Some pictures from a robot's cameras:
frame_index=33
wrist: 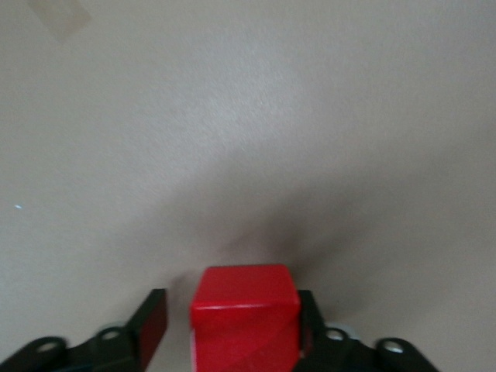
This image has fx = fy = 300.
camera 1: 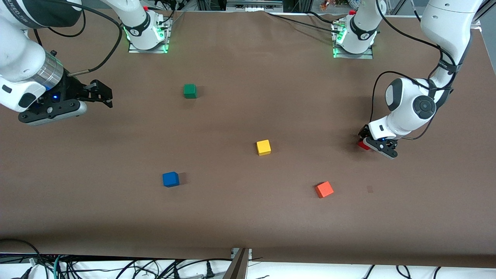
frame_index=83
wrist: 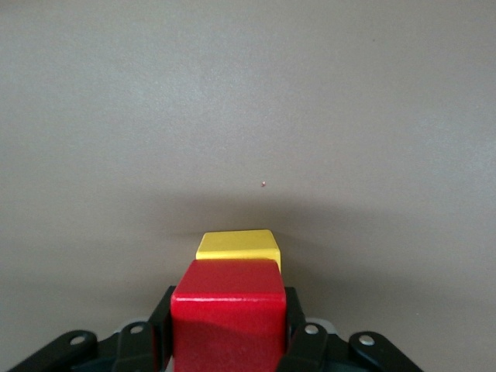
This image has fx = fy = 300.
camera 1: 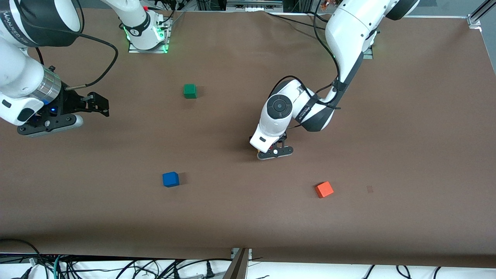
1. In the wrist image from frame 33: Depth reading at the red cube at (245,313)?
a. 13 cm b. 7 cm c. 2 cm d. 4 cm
a
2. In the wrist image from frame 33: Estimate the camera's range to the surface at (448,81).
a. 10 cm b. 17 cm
b
